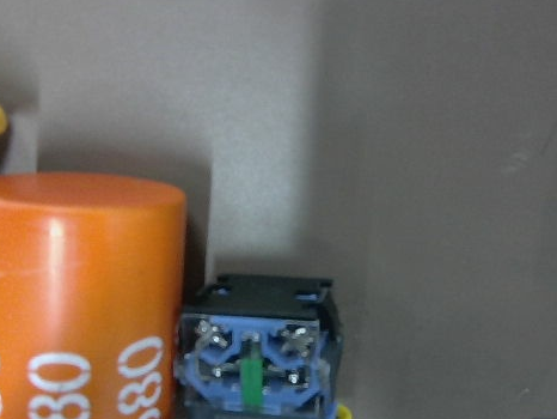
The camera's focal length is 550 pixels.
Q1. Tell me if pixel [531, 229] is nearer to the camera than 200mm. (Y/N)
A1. Y

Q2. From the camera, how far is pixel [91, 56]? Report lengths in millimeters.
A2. 148mm

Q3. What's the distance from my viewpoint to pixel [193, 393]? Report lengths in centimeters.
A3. 13cm

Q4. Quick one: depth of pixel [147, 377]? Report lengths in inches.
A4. 5in

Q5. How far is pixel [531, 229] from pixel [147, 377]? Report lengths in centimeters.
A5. 11cm

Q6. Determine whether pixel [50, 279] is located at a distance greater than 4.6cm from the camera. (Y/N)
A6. Y

